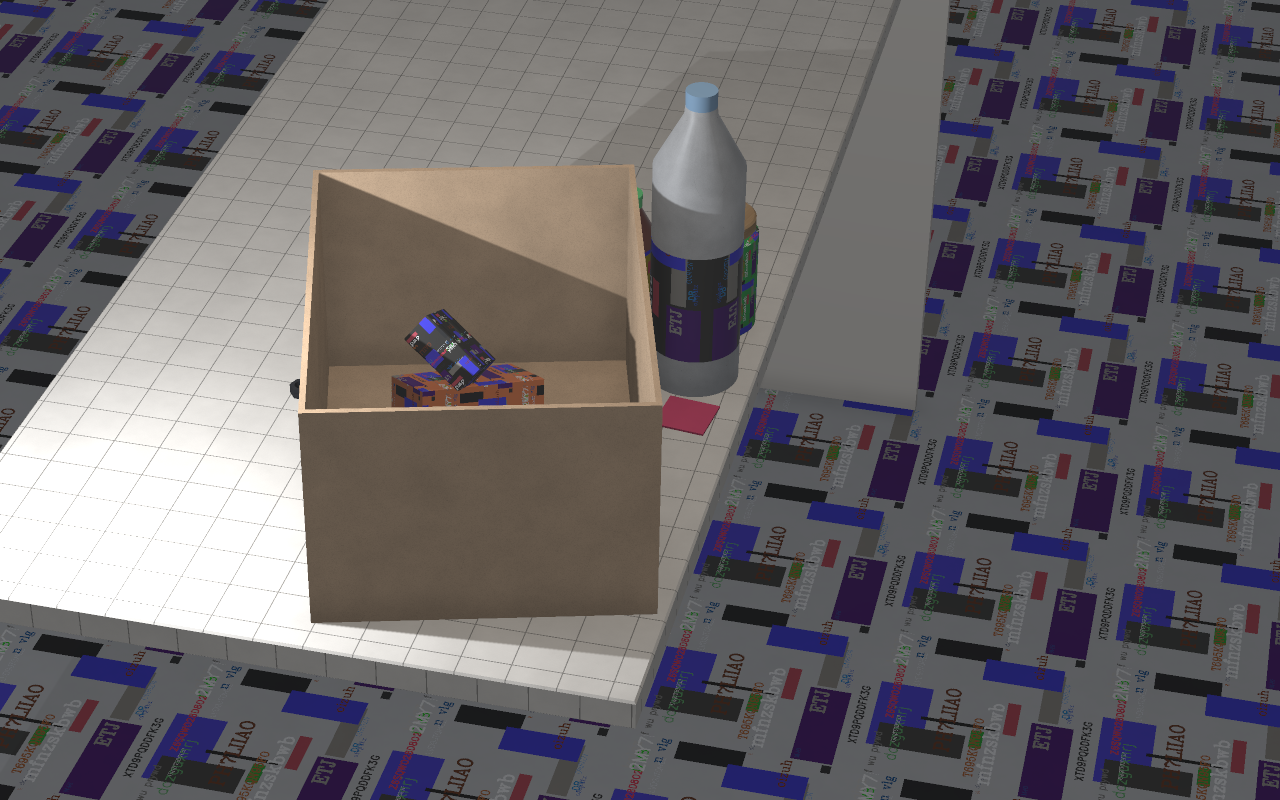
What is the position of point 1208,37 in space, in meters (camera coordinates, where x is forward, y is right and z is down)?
(5.498, 1.069, -0.682)

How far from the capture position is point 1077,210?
16.282ft

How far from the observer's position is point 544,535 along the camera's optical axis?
2485 mm

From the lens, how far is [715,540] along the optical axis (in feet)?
13.72

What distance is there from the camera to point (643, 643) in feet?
8.23

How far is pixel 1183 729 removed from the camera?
3.86 meters

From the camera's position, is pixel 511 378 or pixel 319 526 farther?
pixel 511 378

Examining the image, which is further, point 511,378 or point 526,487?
point 511,378

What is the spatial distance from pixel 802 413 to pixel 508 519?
6.591 ft

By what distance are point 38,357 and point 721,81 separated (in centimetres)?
160.3

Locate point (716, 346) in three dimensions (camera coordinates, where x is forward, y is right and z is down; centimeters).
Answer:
(279.1, 7.3, -5.1)

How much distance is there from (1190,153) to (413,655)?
9.703 feet

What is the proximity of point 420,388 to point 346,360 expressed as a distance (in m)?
0.23

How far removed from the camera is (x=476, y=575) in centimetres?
250.5

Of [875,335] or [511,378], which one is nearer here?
[511,378]

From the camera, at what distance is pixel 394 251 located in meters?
2.78

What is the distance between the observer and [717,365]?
2804 millimetres
